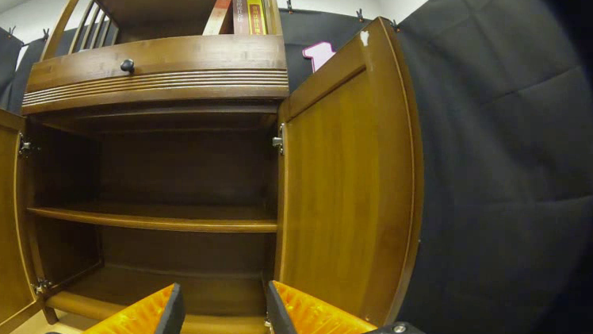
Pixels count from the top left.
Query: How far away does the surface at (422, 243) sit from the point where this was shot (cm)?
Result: Roughly 92.6 cm
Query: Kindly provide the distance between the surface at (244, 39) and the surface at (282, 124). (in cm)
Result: Roughly 19.9 cm
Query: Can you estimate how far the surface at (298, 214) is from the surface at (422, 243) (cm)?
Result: Roughly 83.2 cm
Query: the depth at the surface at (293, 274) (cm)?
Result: Roughly 35.3 cm
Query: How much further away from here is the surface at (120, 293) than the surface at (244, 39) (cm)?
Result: Roughly 6.8 cm
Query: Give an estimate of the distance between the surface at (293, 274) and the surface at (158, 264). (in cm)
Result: Roughly 60.3 cm
